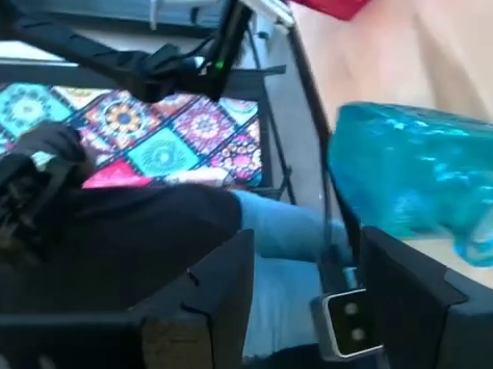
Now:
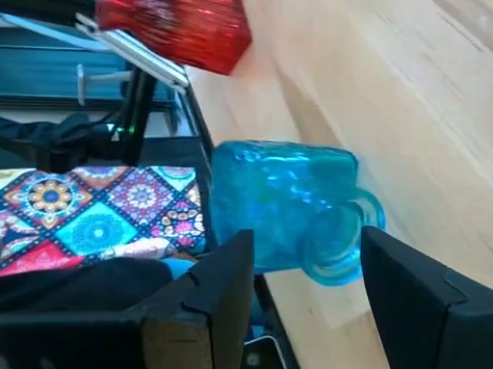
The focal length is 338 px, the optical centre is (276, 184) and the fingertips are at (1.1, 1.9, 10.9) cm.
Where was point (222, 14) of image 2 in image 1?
out of view
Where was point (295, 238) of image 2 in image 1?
[439, 214]
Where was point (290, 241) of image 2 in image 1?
[434, 219]
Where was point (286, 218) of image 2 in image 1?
[430, 193]
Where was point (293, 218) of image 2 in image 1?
[436, 193]
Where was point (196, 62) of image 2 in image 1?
[313, 4]
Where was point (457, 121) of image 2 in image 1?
out of view
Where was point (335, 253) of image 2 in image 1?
[484, 235]
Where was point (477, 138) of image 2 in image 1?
out of view
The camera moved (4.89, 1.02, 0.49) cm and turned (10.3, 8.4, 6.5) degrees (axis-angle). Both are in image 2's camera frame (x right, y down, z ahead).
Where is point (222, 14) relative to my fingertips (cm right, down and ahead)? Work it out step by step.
Same point in image 1: out of view, so can't triangulate
Depth ≈ 27.2 cm
Right of the camera = (x - centre x) * depth / focal length = (222 - 276) * 27.2 / 338 = -4.3 cm
Down from the camera = (y - centre y) * depth / focal length = (14 - 184) * 27.2 / 338 = -13.7 cm
Offset = (right, down, depth) - fingertips = (-4.3, -13.7, 27.2) - (1.1, 1.9, 10.9) = (-5.4, -15.6, 16.3) cm
Between the fingers? no
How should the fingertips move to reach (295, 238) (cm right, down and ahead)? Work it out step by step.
Same point in image 1: (439, 214)
Lens distortion: small
Without the rotation = (439, 214) rotated by (-10.3, -8.4, -6.5) degrees = (391, 258)
Parallax in x = 391 - 295 = 96 px
Pixels from centre = 391 - 276 = 115 px
Depth = (focal length * move right - pixels from centre * move ahead) / parallax = (338 * 4.89 - 115 * 0.49) / 96 = (1652.82 - 56.35) / 96 = 1596.47 / 96 = 16.6 cm
Right of the camera = (x - centre x) * depth / focal length = (295 - 276) * 16.6 / 338 = 0.9 cm
Down from the camera = (y - centre y) * depth / focal length = (238 - 184) * 16.6 / 338 = 2.7 cm
Offset = (right, down, depth) - fingertips = (0.9, 2.7, 16.6) - (1.1, 1.9, 10.9) = (-0.2, 0.8, 5.7) cm
Between the fingers? no
